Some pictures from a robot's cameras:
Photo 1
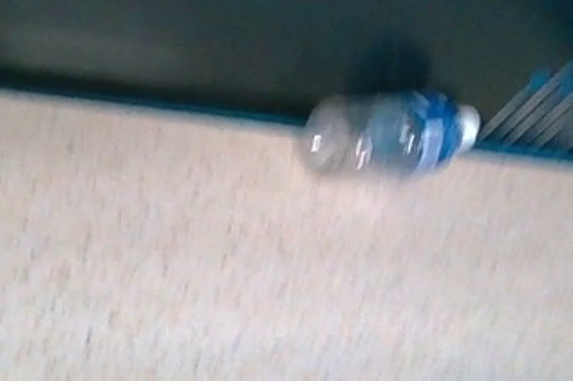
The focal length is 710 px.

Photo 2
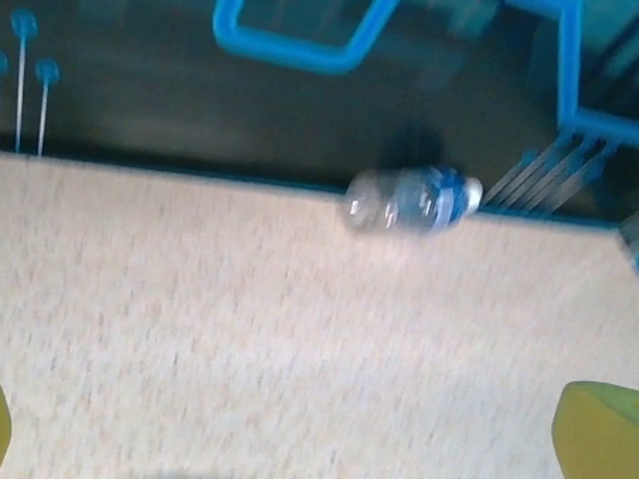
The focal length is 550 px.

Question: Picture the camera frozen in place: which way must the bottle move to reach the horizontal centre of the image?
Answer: left

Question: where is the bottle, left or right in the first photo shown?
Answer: right

